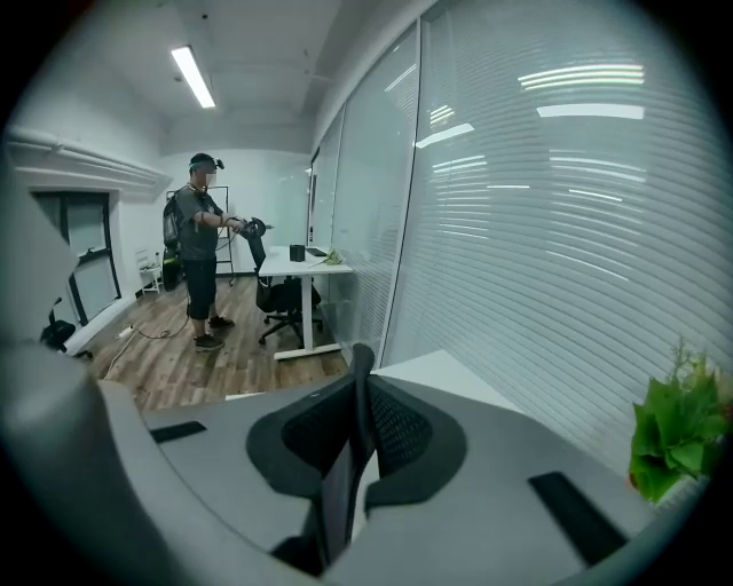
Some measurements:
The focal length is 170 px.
Need to know the nearer one: the spot at pixel <400, 324> or the spot at pixel <365, 341>. -> The spot at pixel <400, 324>.
Depth estimate for the spot at pixel <275, 245>, please. I need it in centimeters. -> 347.6 cm.
Straight-line distance, the spot at pixel <436, 198> to the spot at pixel <304, 208>? I need it in centimeters. -> 362.2 cm.
Tell me the distance from the viewpoint to the spot at pixel <304, 208>. I need it in centimeters. -> 347.9 cm.
What distance is there between the spot at pixel <304, 372> and the spot at pixel <365, 341>? I need it in centimeters. -> 64.0 cm.
